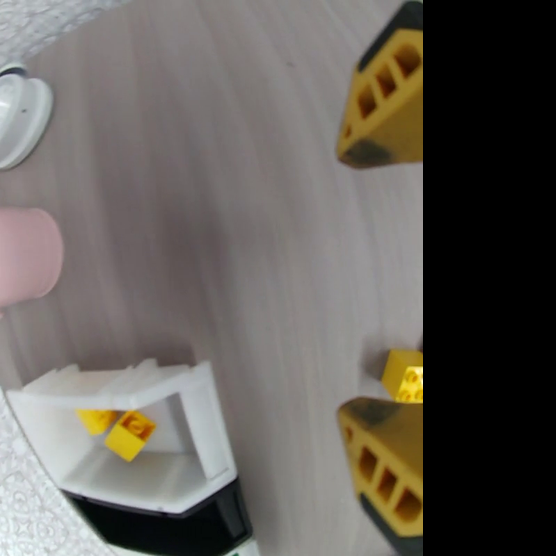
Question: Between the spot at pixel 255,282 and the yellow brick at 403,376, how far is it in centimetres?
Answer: 13.7 centimetres

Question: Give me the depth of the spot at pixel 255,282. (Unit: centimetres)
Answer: 21.7 centimetres

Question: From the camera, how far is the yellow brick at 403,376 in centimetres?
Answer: 16.9 centimetres

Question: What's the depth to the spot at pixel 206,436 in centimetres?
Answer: 20.3 centimetres

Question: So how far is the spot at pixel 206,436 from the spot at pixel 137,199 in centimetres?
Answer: 19.7 centimetres

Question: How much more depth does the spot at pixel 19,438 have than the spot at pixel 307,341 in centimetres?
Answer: 11.2 centimetres

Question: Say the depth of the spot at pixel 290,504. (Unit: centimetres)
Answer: 24.6 centimetres

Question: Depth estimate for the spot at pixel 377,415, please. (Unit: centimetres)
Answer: 7.6 centimetres

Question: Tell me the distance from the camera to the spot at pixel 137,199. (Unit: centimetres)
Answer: 22.5 centimetres

